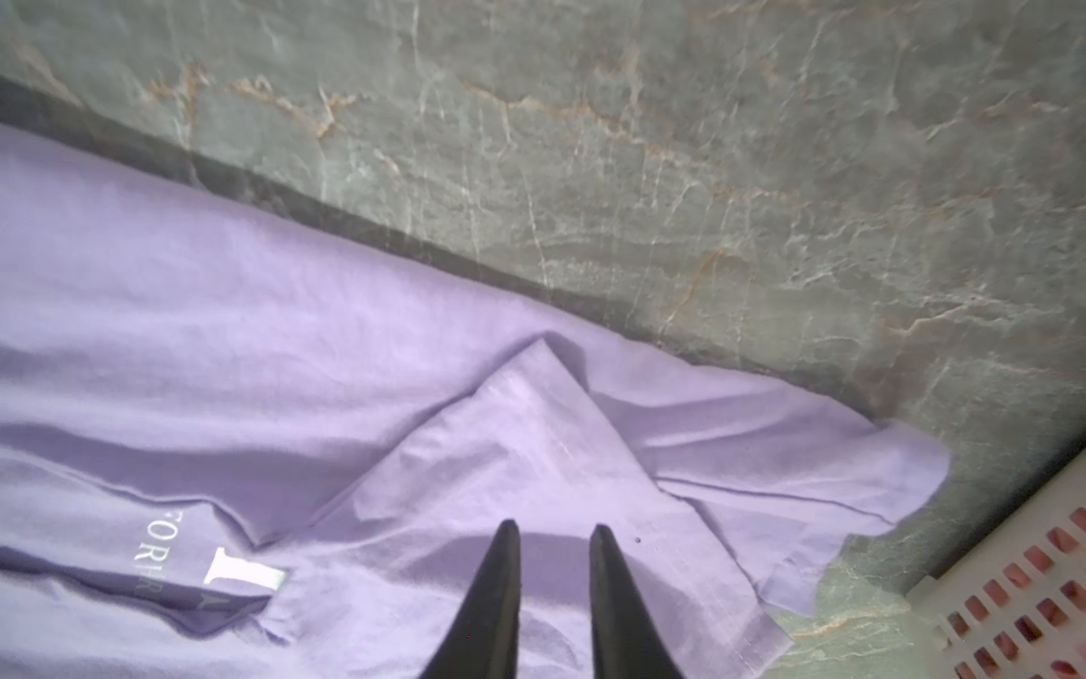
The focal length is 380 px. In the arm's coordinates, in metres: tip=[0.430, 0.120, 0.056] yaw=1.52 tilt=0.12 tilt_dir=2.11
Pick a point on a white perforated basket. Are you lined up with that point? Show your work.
White perforated basket: pixel (1001, 616)
Going straight down, the gripper lands at: (542, 445)
Offset right in the image ≈ 0.184 m
Offset up in the image ≈ -0.075 m
Image right, in the arm's axes = (cos(yaw), sin(yaw)) = (cos(1.52), sin(1.52)) = (0.051, 0.999)
Image up, in the arm's axes = (-sin(yaw), cos(yaw)) = (-0.999, 0.051)
Move = offset right * image right + offset up * image up = 0.184 * (0.051, 0.999) + (-0.075) * (-0.999, 0.051) = (0.084, 0.180) m
Target = tip + move = (0.430, 0.120) + (0.084, 0.180) = (0.514, 0.300) m
Distance to move = sqrt(0.084^2 + 0.180^2) = 0.199 m
Lined up (within 0.02 m)? 0.199 >= 0.02, so no
